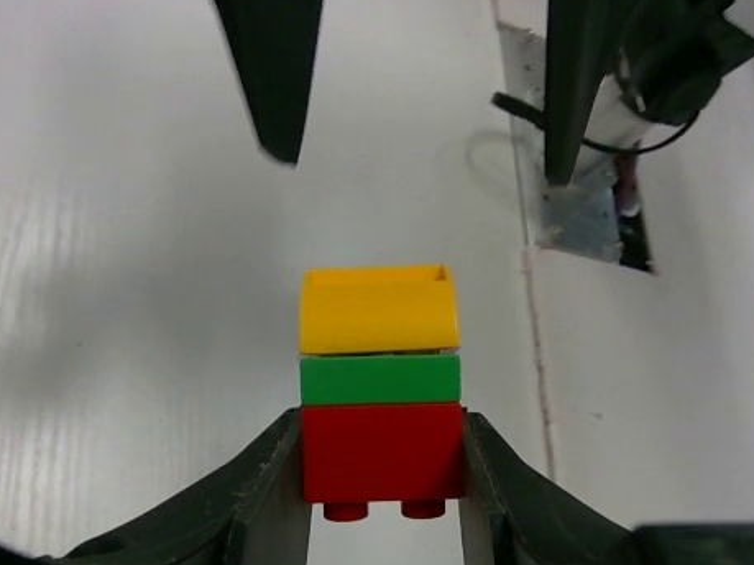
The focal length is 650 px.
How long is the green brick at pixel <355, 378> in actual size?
Roughly 3.1 centimetres.
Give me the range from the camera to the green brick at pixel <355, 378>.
Roughly 12.6 centimetres.
